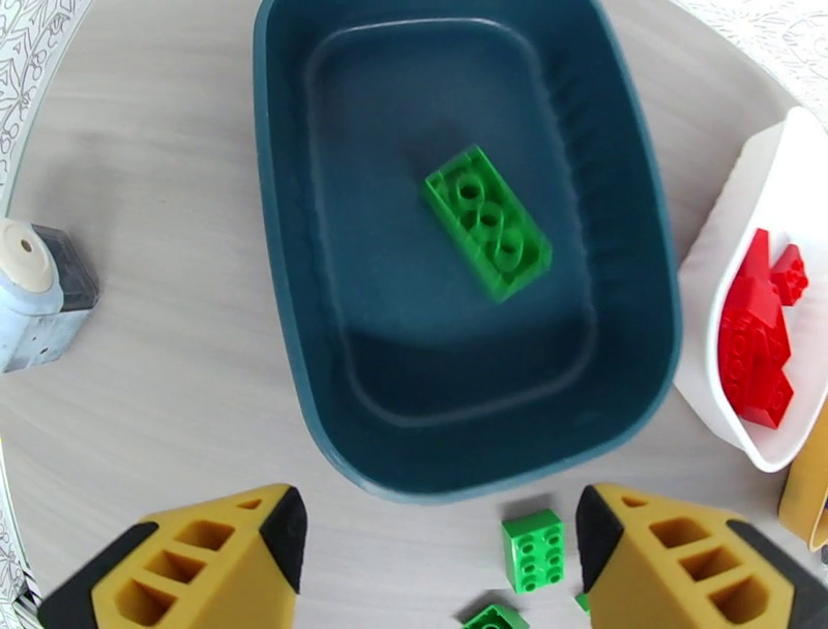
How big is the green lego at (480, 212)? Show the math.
True size ≈ 6.6 cm
Opposite edges: (447, 164), (529, 282)
Size in pixels = √((529 − 447)² + (282 − 164)²) = 144 px
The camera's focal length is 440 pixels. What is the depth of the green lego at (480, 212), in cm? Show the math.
Depth = focal length × true size / size in pixels = 440 × 6.6 / 144 = 20.2 cm
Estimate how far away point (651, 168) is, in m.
0.166
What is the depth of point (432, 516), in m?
0.221
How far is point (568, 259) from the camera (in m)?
0.223
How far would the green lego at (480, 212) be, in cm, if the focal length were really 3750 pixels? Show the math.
Depth = focal length × true size / size in pixels = 3750 × 6.6 / 144 = 171.9 cm
